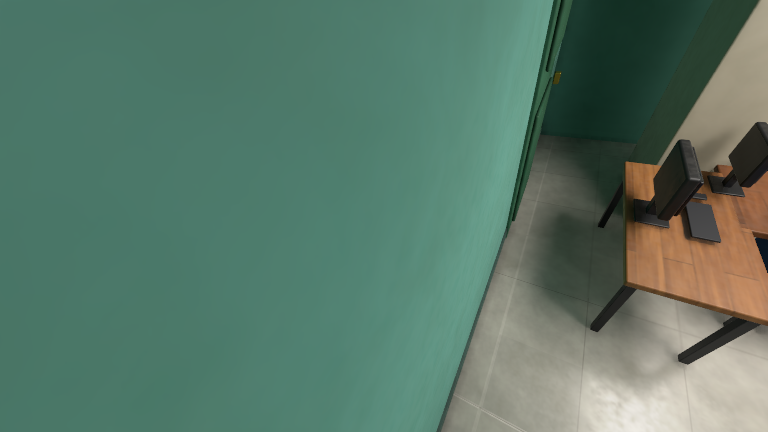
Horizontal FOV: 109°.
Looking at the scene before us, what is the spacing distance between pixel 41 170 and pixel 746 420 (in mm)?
2985

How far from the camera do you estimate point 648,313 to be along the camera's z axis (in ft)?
6.914

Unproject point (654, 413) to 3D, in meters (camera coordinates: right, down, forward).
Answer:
(1.677, 1.224, 1.707)

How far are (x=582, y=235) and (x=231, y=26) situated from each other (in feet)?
10.695

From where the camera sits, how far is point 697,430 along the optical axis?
1.624 metres

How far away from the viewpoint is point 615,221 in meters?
2.741

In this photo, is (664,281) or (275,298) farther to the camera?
(664,281)

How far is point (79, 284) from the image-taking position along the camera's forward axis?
0.412 feet

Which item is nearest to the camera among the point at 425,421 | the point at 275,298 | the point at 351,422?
the point at 275,298

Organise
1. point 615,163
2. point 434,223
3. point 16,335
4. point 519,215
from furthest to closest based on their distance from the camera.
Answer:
point 615,163 → point 519,215 → point 434,223 → point 16,335

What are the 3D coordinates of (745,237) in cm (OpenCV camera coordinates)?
(217.5, 12.9, 165.7)

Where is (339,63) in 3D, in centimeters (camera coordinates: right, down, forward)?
(-3.7, -12.8, 23.2)

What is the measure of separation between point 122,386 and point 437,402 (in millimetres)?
1555

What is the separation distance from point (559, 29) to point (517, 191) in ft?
3.995

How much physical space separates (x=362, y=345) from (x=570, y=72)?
165.28 inches

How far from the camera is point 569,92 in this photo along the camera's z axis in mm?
3486

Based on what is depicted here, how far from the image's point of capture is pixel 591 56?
10.340 ft

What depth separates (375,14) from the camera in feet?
0.840

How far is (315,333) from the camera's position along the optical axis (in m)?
0.299

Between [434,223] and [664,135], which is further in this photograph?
[664,135]

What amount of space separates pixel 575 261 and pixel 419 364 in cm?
237.3

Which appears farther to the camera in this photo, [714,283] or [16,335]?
[714,283]

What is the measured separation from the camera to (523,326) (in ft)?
7.191
